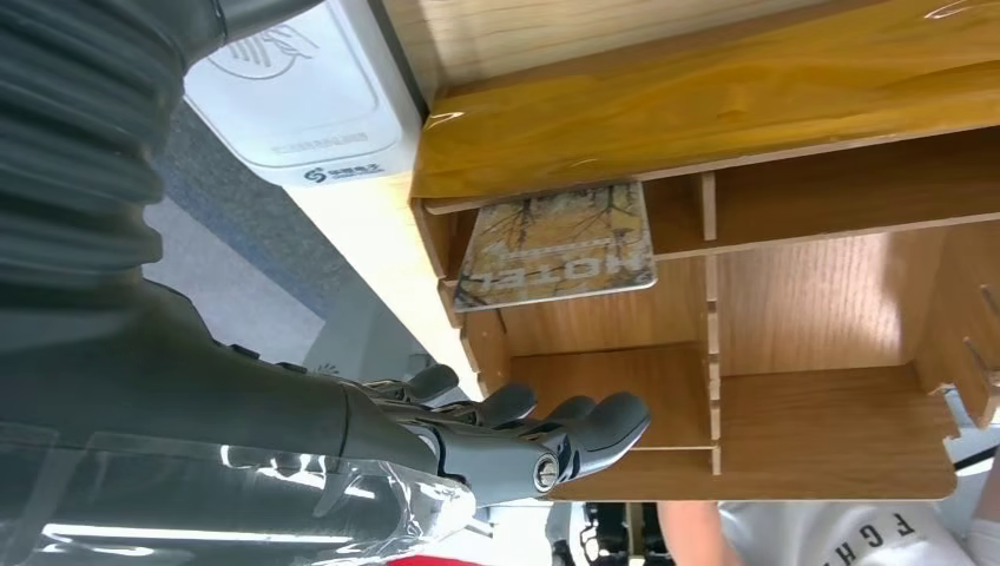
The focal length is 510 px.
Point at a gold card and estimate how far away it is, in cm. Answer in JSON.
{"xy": [560, 247], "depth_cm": 14.2}
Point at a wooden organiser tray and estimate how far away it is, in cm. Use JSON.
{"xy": [817, 313], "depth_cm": 23.2}
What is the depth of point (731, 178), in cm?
17.9
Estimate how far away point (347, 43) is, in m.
0.18
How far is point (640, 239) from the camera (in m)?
0.13
